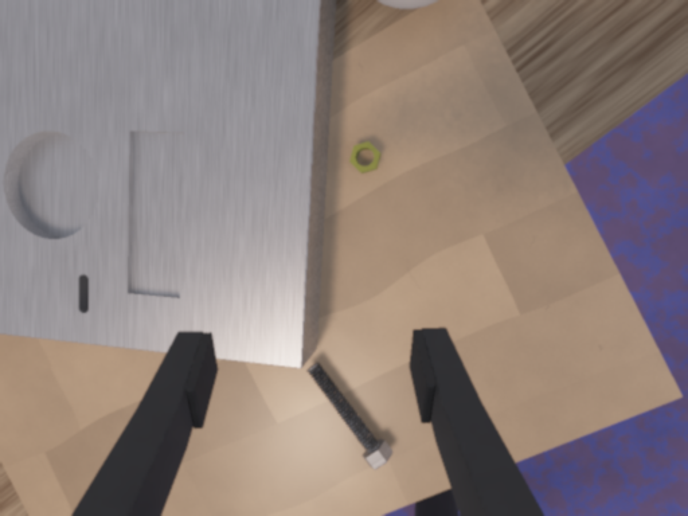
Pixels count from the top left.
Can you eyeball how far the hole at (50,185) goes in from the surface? about 0.8 cm
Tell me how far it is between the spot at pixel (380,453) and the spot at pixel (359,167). about 13.6 cm
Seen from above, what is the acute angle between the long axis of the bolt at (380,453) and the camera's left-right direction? about 53°
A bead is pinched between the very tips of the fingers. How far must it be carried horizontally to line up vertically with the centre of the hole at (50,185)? about 15.3 cm
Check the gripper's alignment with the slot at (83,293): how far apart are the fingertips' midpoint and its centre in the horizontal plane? about 13.2 cm
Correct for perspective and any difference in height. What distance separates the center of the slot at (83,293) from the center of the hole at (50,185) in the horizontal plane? about 5.2 cm
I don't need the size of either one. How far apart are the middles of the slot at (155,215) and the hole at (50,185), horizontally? about 5.4 cm
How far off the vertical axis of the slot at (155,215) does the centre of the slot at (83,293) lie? about 5.3 cm
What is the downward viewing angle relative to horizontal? about 79°
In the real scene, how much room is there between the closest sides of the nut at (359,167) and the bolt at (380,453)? about 9.4 cm
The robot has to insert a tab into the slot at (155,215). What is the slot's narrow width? about 2.6 cm
